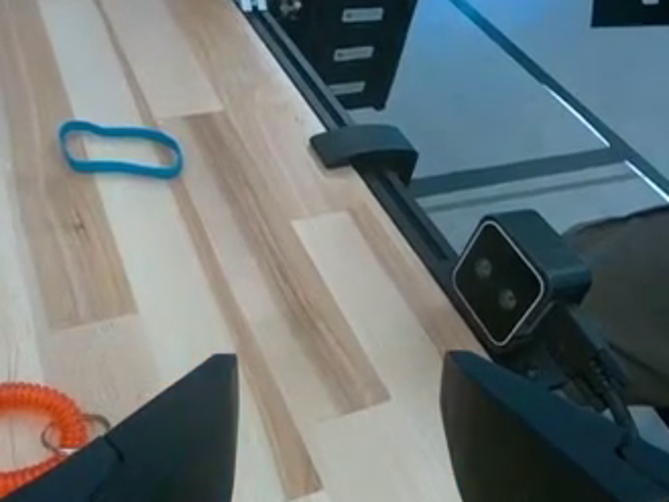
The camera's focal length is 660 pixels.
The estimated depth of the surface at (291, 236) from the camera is 33.2 cm.
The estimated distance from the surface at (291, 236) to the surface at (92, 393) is 12.6 cm.
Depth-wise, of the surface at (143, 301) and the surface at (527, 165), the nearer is the surface at (143, 301).
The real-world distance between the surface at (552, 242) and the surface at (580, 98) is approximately 217.1 cm.
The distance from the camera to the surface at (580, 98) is 226.2 cm.
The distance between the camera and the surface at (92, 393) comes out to 25.0 cm.
